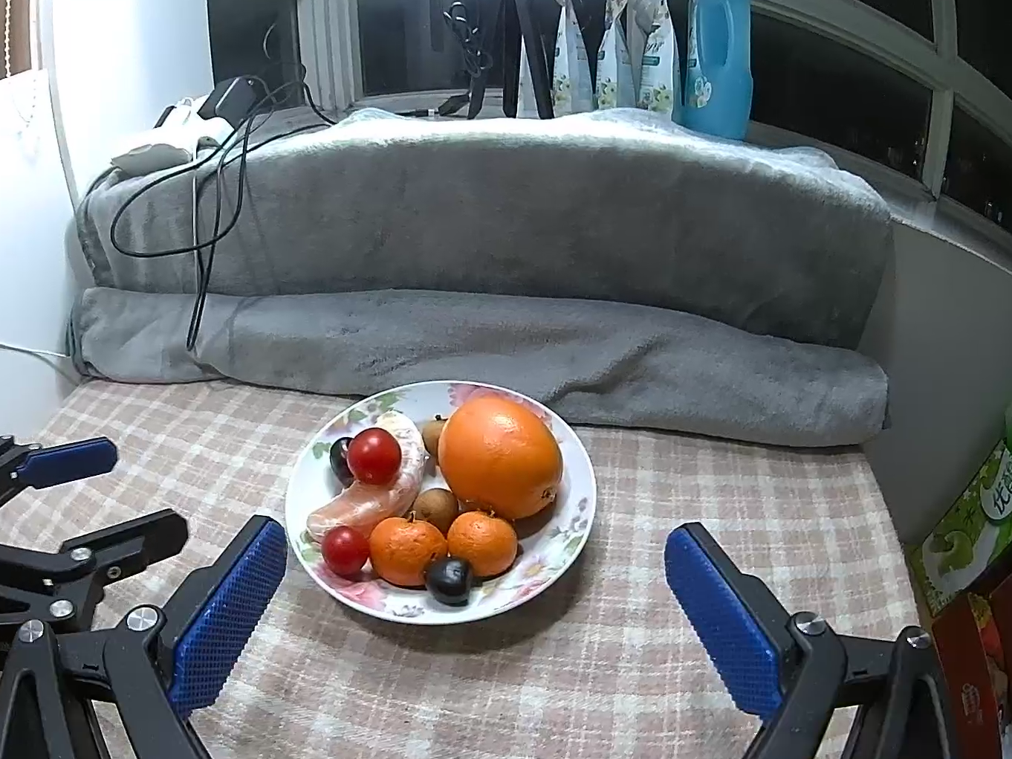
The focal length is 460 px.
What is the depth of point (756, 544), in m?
0.242
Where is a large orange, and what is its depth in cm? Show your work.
Pixel: (499, 458)
Opposite edges: (440, 437), (561, 476)
Size in pixels = √((561 − 440)² + (476 − 437)²) = 127 px
Physical size ≈ 7.1 cm
Depth = focal length × physical size ÷ size in pixels = 460 × 7.1 ÷ 127 = 25.7 cm
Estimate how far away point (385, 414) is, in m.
0.309
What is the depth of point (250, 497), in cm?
29.2
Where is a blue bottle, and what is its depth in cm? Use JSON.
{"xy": [718, 85], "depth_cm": 42.5}
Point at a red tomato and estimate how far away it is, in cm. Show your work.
Pixel: (376, 455)
Opposite edges: (373, 427), (373, 484)
Size in pixels = 484 − 427 = 57 px
Physical size ≈ 3.2 cm
Depth = focal length × physical size ÷ size in pixels = 460 × 3.2 ÷ 57 = 25.8 cm
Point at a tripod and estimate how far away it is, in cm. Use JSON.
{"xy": [499, 18], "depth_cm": 33.7}
